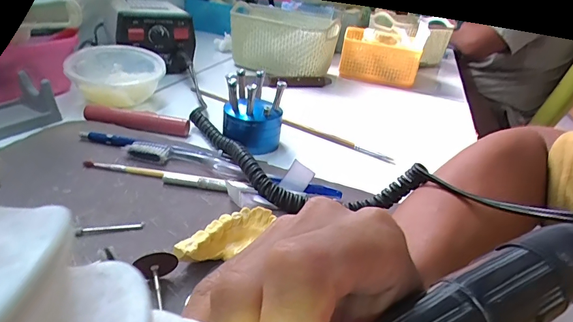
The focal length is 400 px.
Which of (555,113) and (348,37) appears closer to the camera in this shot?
(348,37)

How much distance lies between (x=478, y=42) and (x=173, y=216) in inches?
39.71

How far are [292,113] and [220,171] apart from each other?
334mm

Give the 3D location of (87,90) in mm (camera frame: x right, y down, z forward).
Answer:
(-212, -75, 426)

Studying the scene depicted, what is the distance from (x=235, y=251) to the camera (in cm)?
24.7

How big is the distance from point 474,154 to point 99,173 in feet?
0.972

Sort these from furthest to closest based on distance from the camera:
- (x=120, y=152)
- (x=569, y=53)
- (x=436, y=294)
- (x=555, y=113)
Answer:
(x=569, y=53) → (x=555, y=113) → (x=120, y=152) → (x=436, y=294)

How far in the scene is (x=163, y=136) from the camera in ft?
1.285

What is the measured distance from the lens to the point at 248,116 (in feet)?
1.231

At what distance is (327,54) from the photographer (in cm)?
62.0

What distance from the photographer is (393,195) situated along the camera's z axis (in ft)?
0.971

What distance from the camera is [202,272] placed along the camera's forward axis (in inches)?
9.48

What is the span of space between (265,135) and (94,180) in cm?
15.3

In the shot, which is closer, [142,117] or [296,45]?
[142,117]

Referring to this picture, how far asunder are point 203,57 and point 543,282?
0.730 meters

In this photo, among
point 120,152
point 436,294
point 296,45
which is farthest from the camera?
point 296,45

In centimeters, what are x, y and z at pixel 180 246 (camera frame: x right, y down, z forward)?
(-6.1, 4.9, 23.0)

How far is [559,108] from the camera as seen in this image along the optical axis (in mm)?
1068

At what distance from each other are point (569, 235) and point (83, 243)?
258 millimetres

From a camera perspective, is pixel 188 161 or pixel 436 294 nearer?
pixel 436 294

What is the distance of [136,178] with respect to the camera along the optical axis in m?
0.322

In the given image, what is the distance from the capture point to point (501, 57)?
1082 mm

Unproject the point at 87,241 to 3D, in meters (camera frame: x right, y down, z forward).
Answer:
(-0.126, 0.051, 0.253)
